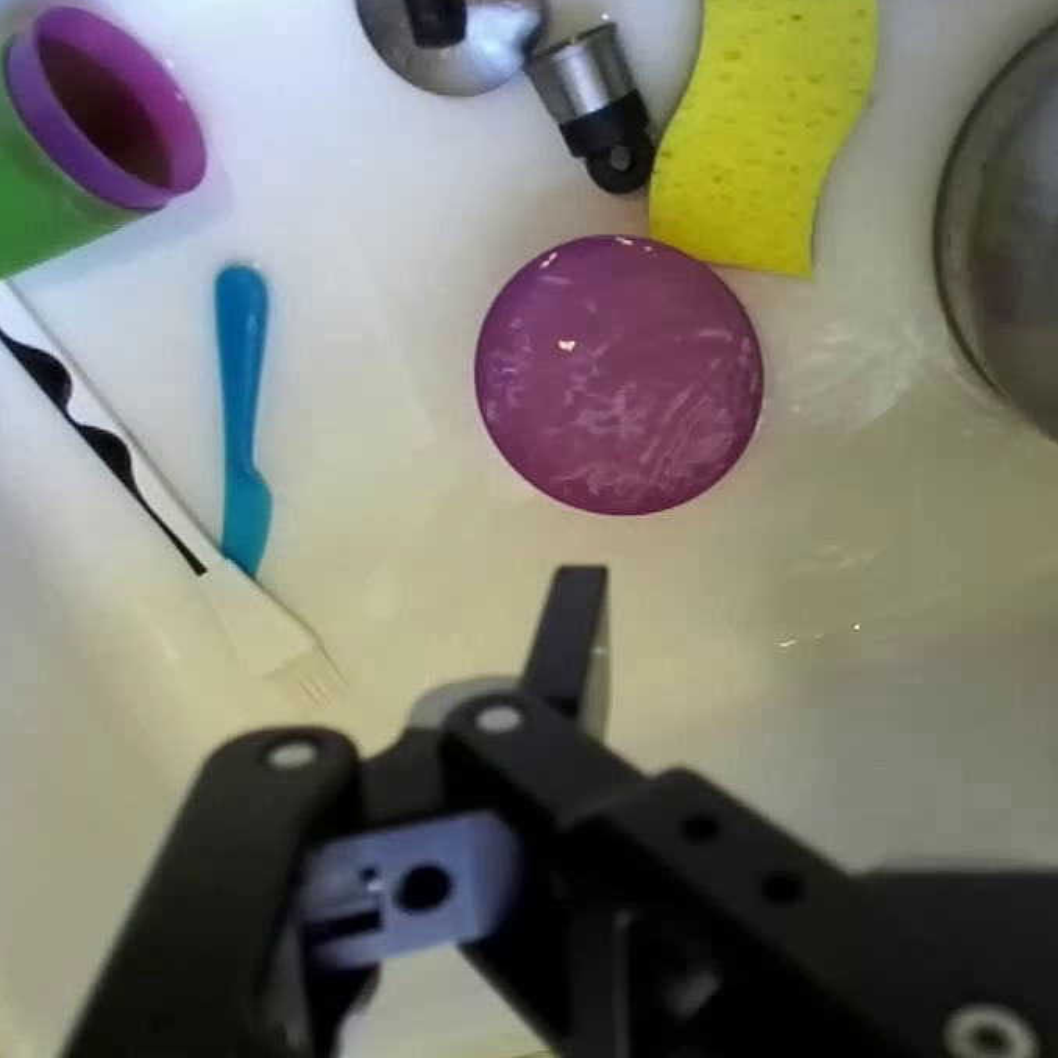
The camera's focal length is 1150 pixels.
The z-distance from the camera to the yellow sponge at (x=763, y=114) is 46 centimeters.
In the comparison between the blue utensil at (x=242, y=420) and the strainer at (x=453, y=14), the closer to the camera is the strainer.
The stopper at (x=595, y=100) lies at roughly 45 centimeters from the camera.
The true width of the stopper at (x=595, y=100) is 4 centimeters.
